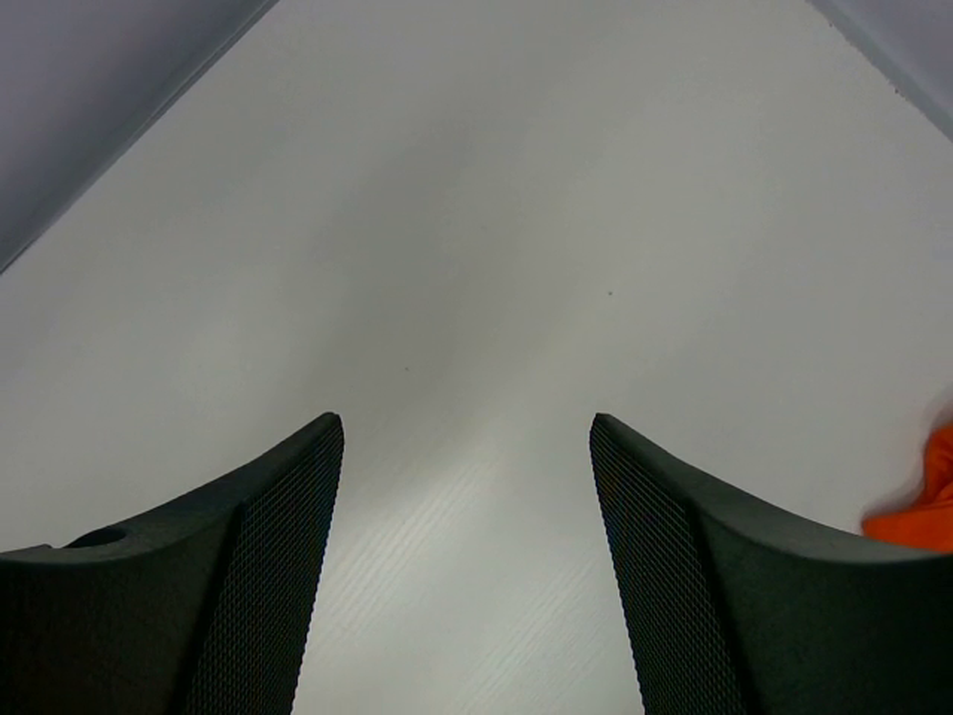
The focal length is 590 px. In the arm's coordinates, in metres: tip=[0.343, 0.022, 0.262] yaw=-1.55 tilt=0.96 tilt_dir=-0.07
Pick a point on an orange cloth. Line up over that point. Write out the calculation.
Orange cloth: at (925, 525)
Going straight down, the gripper lands at: (423, 414)
Error right in the picture ≈ 0.356 m
Error up in the picture ≈ -0.081 m
Picture right, in the arm's axes = (cos(yaw), sin(yaw)) = (cos(-1.55), sin(-1.55)) = (0.021, -1.000)
Picture up, in the arm's axes = (-sin(yaw), cos(yaw)) = (1.000, 0.021)
Move = error right * picture right + error up * picture up = 0.356 * (0.021, -1.000) + (-0.081) * (1.000, 0.021) = (-0.074, -0.358) m
Target = tip + move = (0.343, 0.022) + (-0.074, -0.358) = (0.269, -0.336) m
Distance to move = sqrt((-0.074)^2 + (-0.358)^2) = 0.366 m
Already lined up (within 0.02 m)? 0.366 >= 0.02, so no
